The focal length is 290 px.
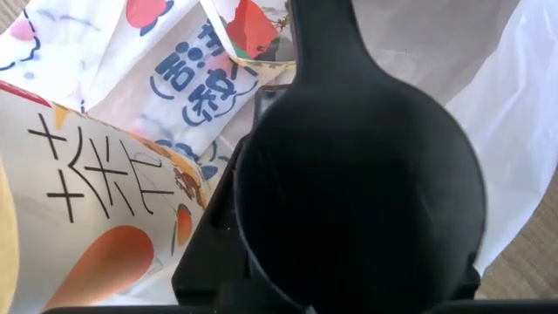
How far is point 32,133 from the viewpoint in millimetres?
63

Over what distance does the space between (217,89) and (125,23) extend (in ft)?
0.24

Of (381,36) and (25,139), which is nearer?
(25,139)

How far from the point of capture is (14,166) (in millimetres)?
56

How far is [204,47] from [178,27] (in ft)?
0.08

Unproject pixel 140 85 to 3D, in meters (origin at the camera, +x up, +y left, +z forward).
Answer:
(0.046, 0.089, 0.184)

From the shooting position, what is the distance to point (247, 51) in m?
0.16

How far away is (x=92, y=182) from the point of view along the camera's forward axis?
0.07 meters

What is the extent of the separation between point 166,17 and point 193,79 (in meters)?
0.04

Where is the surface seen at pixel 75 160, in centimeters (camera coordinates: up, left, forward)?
(-0.1, 5.1, 7.1)

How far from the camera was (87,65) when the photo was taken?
178 mm

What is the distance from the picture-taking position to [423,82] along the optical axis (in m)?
0.18

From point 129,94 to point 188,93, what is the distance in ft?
0.13

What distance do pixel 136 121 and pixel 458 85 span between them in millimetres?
207

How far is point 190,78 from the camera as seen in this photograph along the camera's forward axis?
0.18 m

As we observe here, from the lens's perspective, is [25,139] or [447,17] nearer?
[25,139]

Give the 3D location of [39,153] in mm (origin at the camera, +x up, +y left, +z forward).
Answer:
(1, 53, 62)

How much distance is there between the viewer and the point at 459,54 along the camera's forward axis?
0.586 ft

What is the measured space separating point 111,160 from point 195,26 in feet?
0.43

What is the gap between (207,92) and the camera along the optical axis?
0.595 feet
